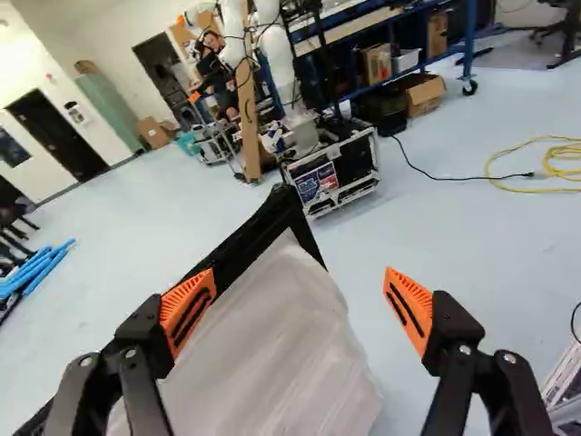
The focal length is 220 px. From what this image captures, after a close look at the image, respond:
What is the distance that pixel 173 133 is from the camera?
5.430 meters

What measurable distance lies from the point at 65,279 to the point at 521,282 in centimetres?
333.7

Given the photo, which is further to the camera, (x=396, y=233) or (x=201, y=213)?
(x=201, y=213)

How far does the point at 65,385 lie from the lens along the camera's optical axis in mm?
88

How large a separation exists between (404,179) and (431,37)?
1396mm

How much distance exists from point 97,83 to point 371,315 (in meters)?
6.855

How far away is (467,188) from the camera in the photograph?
4.046 ft

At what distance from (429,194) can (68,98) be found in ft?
22.706

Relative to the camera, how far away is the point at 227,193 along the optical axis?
7.276 ft

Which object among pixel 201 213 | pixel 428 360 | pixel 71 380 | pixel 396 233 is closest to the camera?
pixel 71 380

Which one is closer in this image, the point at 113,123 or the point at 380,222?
the point at 380,222

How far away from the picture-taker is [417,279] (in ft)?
3.117

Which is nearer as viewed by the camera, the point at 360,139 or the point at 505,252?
the point at 505,252

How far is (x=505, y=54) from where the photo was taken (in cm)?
253.3

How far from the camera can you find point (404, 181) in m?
1.458

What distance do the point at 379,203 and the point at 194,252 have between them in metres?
1.368

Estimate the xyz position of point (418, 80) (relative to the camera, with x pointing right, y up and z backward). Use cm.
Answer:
(112.1, 137.9, -200.4)

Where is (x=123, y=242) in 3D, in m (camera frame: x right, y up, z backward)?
(-1.777, -0.158, -2.161)

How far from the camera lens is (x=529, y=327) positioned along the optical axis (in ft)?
2.309

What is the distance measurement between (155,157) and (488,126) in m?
5.698

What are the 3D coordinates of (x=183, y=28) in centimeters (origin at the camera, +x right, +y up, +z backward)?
(-231.7, 398.7, -423.1)

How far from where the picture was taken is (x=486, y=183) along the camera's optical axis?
3.985 feet

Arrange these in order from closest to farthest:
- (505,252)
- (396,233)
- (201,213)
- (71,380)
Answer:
(71,380) < (505,252) < (396,233) < (201,213)
